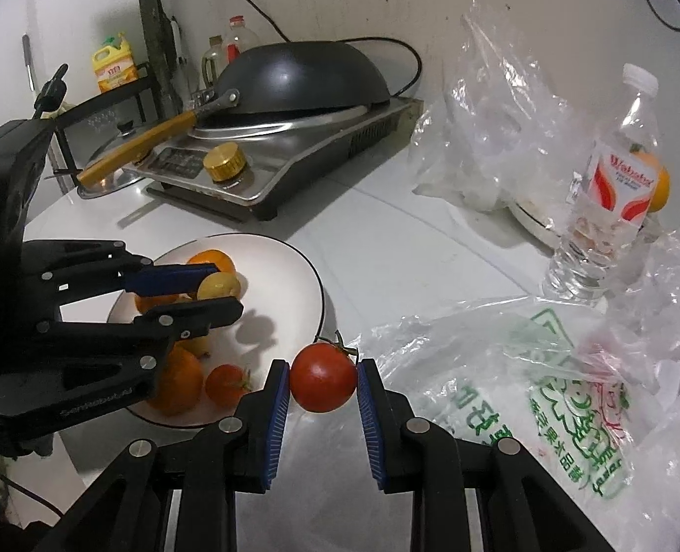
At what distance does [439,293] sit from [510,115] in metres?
0.166

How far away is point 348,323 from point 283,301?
5.2cm

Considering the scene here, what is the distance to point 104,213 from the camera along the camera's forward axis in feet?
1.291

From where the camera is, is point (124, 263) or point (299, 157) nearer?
point (124, 263)

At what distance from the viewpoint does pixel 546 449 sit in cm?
14.4

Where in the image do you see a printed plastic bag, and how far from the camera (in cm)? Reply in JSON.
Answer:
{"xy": [549, 399], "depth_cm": 16.9}

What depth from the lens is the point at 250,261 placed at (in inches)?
10.13

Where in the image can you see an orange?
(658, 182)

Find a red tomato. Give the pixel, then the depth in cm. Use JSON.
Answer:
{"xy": [323, 377], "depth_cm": 11.2}

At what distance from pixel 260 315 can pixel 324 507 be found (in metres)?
0.146

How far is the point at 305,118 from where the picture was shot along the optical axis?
33.4 centimetres

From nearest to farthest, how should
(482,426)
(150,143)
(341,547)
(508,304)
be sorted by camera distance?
(341,547)
(482,426)
(508,304)
(150,143)

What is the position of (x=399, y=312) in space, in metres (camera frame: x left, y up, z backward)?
(-0.047, -0.029, -0.236)

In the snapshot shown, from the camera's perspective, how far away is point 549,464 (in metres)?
0.136

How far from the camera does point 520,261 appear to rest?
0.920ft

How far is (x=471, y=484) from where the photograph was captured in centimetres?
6.2

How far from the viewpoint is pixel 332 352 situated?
0.391ft

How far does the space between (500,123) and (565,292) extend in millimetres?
161

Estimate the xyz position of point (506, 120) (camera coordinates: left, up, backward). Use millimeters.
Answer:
(-141, 131, -203)

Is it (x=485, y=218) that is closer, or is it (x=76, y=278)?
(x=76, y=278)
